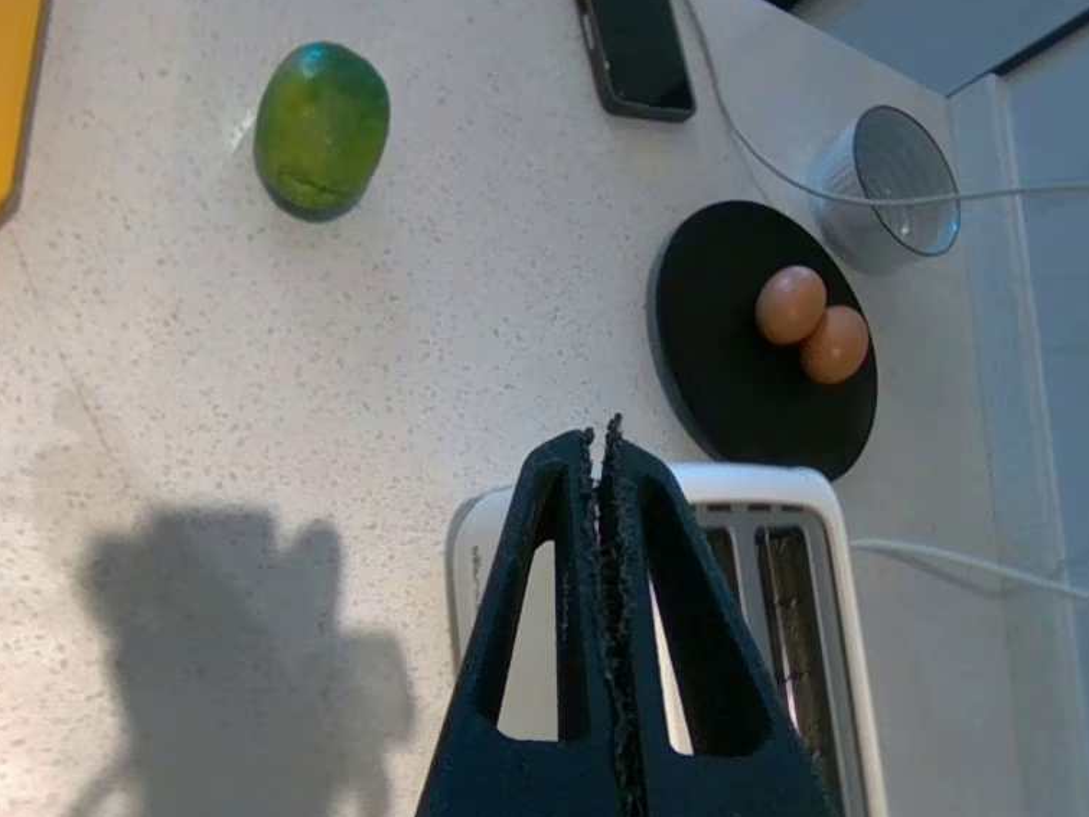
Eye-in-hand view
* **the brown egg at (791, 303) distance from lens:** 580 millimeters
* **the lime at (322, 116) distance from lens:** 426 millimeters
* **the black dish at (765, 419) distance from lens:** 572 millimeters
* **the black dish at (765, 419) to the brown egg at (791, 303) straight line:** 75 millimeters
* **the lime at (322, 116) measured width:** 59 millimeters
